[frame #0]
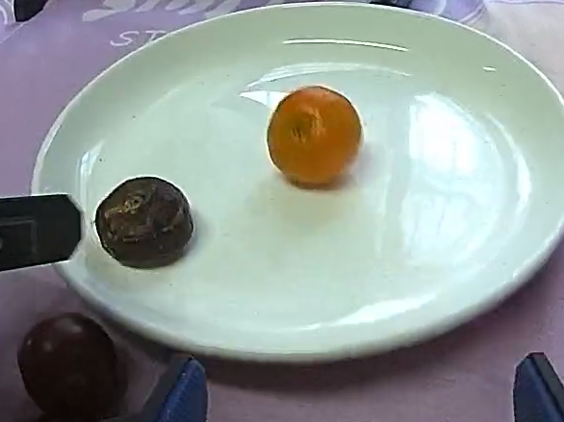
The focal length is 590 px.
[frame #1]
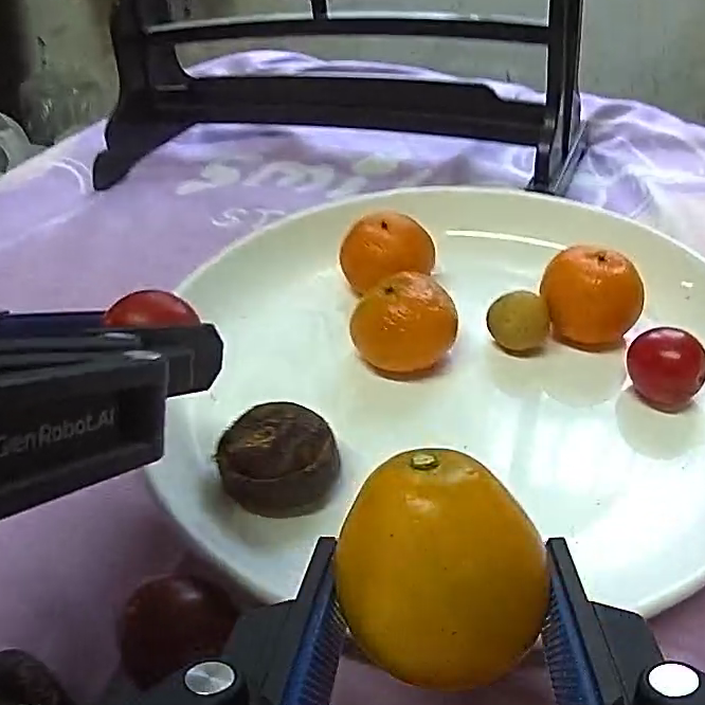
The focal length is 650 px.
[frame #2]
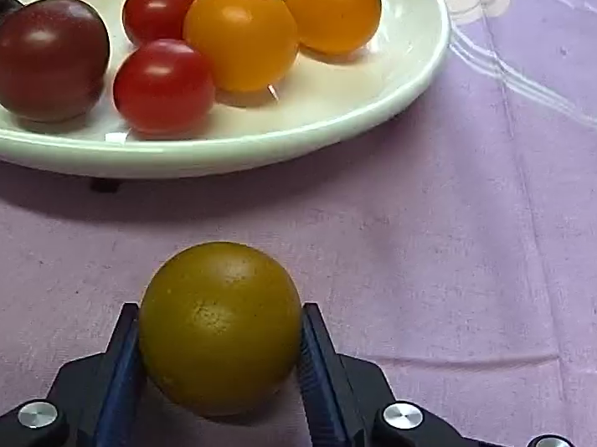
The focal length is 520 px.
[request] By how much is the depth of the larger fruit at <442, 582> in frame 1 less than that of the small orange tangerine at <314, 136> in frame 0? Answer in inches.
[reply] 6.5 inches
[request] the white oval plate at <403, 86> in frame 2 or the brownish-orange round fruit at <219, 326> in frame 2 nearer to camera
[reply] the brownish-orange round fruit
